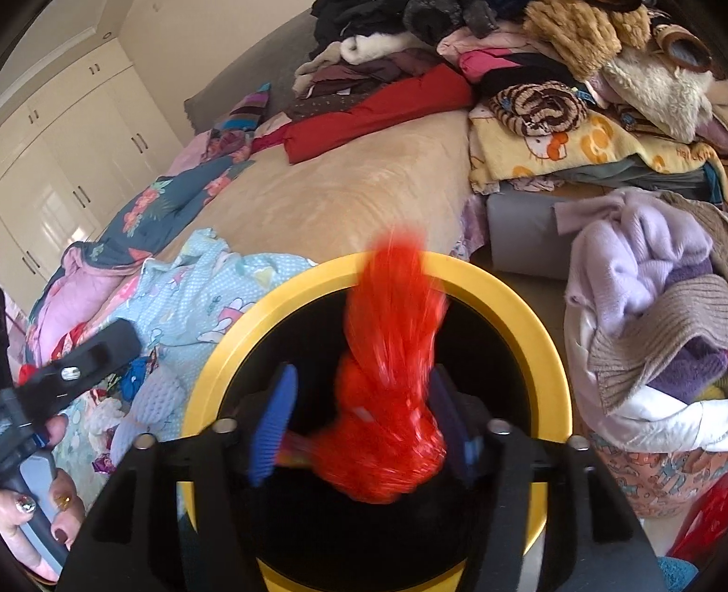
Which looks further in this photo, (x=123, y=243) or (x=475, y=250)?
(x=123, y=243)

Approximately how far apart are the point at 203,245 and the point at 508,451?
557 mm

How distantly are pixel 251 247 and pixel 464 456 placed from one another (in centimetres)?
44.1

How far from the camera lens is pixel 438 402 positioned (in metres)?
0.098

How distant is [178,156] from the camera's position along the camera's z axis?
3.950 feet

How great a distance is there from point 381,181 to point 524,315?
34.7 centimetres

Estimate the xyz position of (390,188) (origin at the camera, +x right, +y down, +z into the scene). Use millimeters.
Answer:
(42, -170, 430)

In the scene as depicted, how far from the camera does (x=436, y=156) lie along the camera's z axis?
50.9 centimetres

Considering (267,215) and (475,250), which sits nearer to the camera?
(267,215)

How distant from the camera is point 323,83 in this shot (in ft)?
2.069

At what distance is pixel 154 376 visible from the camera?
0.774ft

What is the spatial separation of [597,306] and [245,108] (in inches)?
68.25

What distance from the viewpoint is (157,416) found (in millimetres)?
226

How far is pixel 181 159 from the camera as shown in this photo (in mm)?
1158

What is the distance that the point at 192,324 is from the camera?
33.6 cm

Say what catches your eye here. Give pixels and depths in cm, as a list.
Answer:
- red plastic wrapper [392,366]: 12.4 cm

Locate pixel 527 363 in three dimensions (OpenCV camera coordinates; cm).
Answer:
(9.1, 3.7, 13.7)

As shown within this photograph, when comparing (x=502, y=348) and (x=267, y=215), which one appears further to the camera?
(x=267, y=215)
